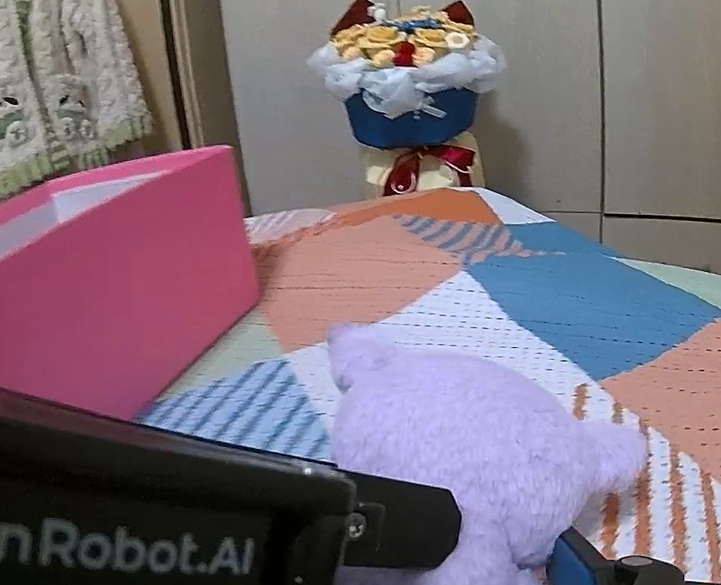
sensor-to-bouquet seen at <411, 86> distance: 0.745 meters
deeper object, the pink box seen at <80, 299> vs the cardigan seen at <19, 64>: the cardigan
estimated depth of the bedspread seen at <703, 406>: 0.225 meters
